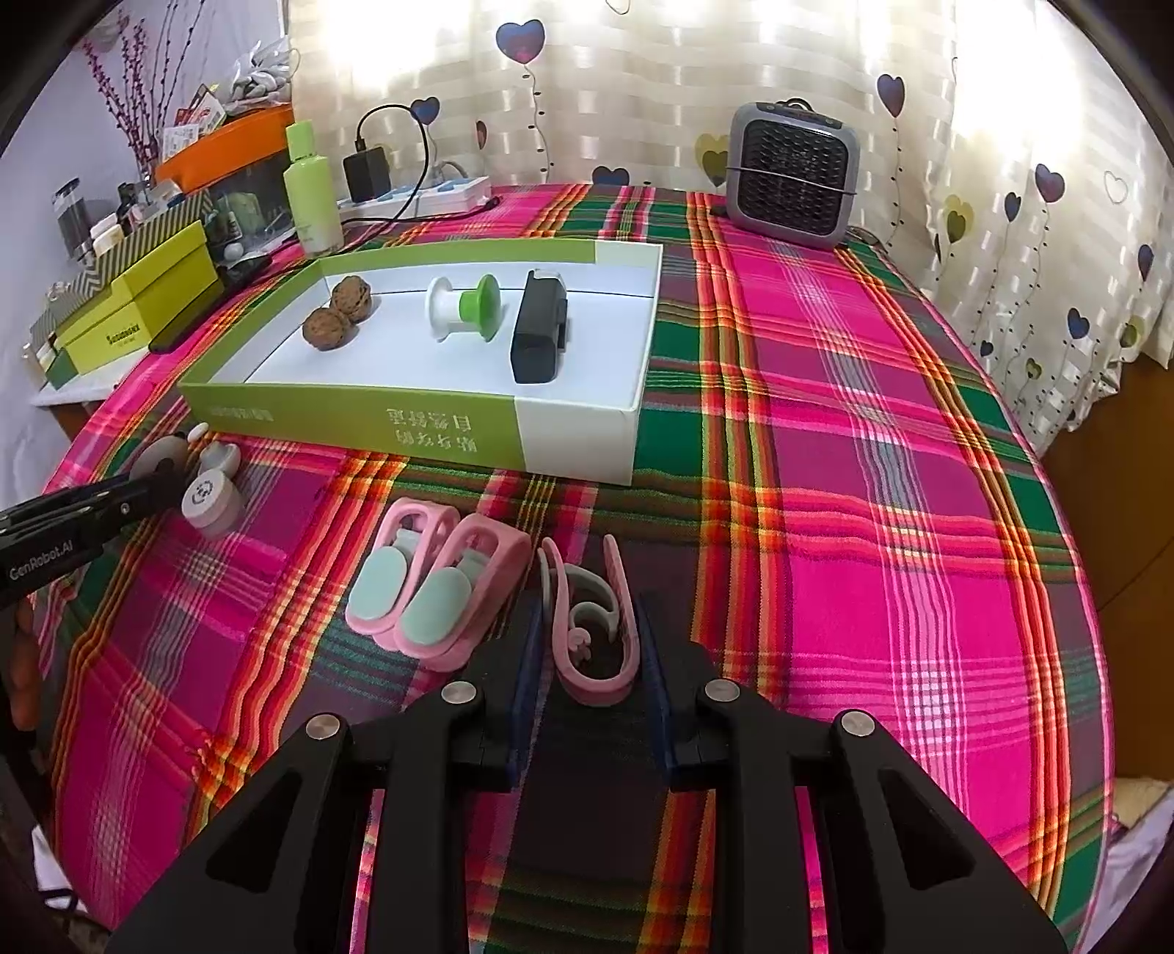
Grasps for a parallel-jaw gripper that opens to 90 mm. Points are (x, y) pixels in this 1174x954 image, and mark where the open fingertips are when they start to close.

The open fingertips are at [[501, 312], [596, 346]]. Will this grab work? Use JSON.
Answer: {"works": false, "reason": "blocked"}

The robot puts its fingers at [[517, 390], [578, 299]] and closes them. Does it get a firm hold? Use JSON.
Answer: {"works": true}

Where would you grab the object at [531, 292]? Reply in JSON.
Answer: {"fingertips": [[505, 337], [591, 335]]}

